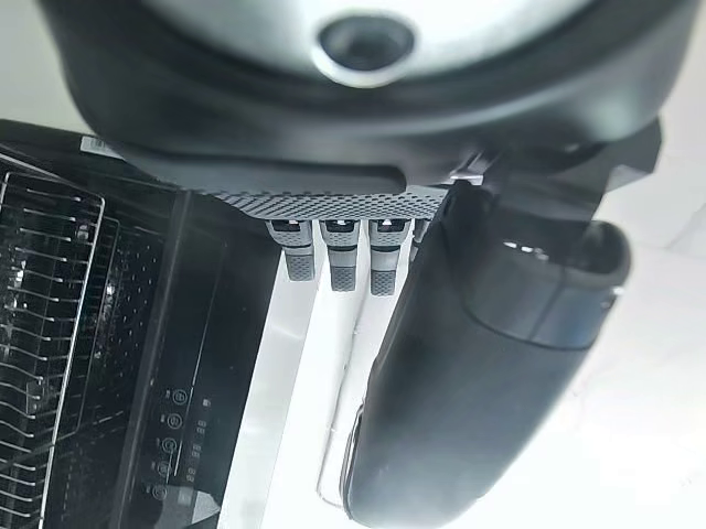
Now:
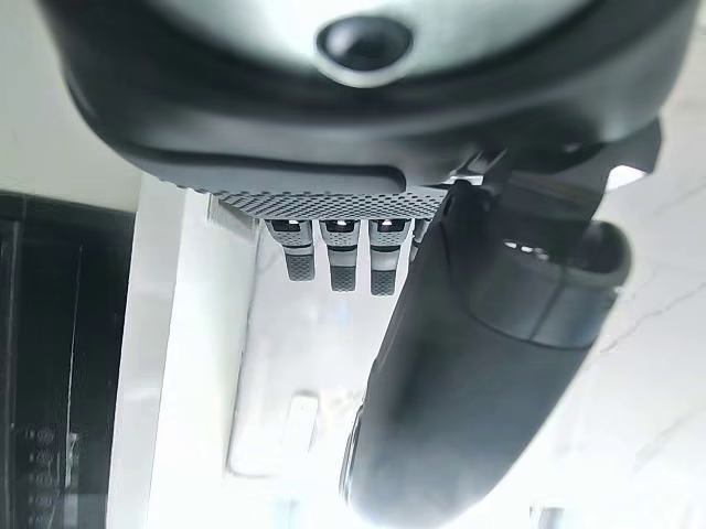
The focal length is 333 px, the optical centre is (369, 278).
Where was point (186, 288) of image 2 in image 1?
hidden
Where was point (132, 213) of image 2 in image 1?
hidden
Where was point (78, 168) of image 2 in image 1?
hidden
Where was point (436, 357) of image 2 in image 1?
on the gripper
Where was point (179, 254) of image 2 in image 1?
hidden
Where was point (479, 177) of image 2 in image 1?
on the gripper
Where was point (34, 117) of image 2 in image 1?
hidden
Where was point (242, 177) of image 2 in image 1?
on the gripper
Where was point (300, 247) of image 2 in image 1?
on the gripper
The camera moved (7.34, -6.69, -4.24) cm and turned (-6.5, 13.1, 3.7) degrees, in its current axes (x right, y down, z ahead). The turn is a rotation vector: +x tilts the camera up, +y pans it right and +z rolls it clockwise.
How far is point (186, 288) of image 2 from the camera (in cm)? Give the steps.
Same point in image 1: hidden, so can't triangulate
Depth ~ 31.0 cm
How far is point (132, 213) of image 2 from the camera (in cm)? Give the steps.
Same point in image 1: hidden, so can't triangulate
Depth ~ 32.1 cm
